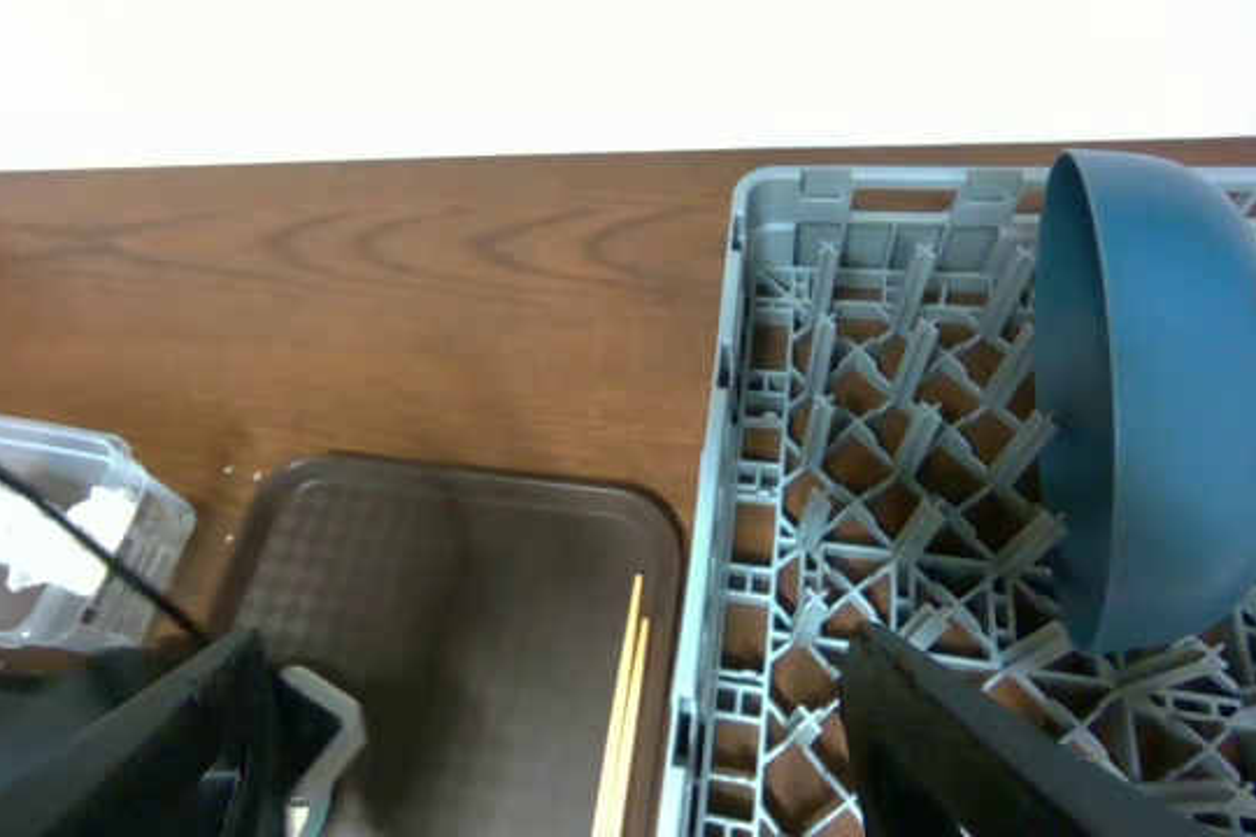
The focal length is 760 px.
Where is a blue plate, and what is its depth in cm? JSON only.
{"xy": [1161, 380], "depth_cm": 21.8}
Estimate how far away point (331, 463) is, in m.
0.542
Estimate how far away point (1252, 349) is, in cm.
21.8
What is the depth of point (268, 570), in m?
0.511
